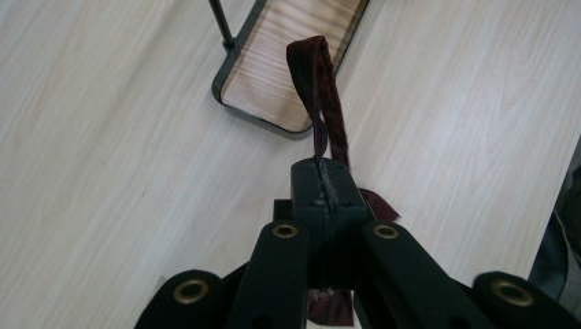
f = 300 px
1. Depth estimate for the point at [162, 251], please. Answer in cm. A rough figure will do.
27 centimeters.
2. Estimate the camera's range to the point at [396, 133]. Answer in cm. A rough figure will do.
28 centimeters.
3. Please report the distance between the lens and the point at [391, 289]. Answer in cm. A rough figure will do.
6 centimeters.
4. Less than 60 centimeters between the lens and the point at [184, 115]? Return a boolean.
True
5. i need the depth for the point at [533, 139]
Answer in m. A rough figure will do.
0.27 meters.
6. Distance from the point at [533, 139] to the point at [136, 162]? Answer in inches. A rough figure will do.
15 inches.
